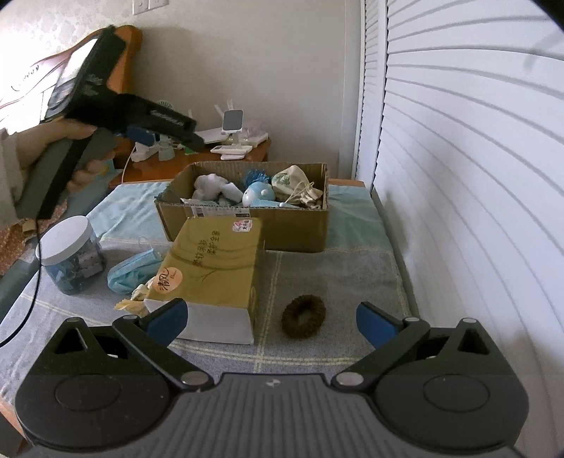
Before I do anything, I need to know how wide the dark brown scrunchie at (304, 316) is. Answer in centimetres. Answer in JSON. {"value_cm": 4.3}
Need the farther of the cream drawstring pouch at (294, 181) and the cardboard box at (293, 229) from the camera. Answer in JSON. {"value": "cream drawstring pouch"}
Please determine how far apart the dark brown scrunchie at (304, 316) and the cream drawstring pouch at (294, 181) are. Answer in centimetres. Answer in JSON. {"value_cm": 20.3}
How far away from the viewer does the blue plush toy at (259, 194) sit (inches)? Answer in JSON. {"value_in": 14.7}
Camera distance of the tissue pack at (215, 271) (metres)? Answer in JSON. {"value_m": 0.232}
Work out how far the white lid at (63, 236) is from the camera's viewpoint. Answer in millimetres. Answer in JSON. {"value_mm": 279}
